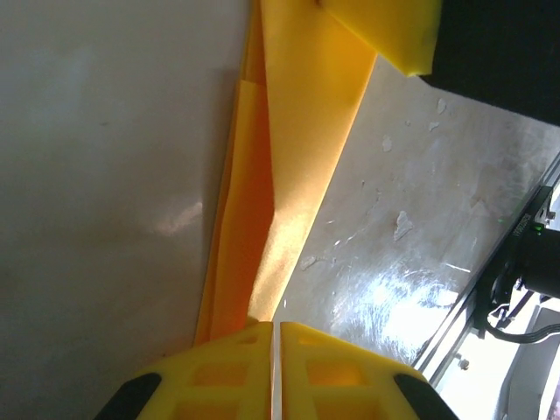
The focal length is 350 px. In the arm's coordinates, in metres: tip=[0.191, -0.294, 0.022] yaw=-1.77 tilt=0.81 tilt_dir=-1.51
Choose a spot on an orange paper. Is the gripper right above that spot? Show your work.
Orange paper: pixel (306, 69)
Where the gripper would land: (253, 324)
Gap right in the picture ≈ 0.014 m
Gap up in the picture ≈ 0.070 m
Picture right, in the arm's axes = (cos(yaw), sin(yaw)) = (cos(-1.77), sin(-1.77)) = (-0.198, -0.980)
Picture up, in the arm's axes = (-sin(yaw), cos(yaw)) = (0.980, -0.198)
Move = gap right × picture right + gap up × picture up = 0.014 × (-0.198, -0.980) + 0.070 × (0.980, -0.198) = (0.066, -0.028) m
Goal = tip + move = (0.191, -0.294) + (0.066, -0.028) = (0.257, -0.322) m
Length of the move = √(0.066² + (-0.028)²) = 0.072 m
Lined up (within 0.02 m)? 0.072 ≥ 0.02, so no
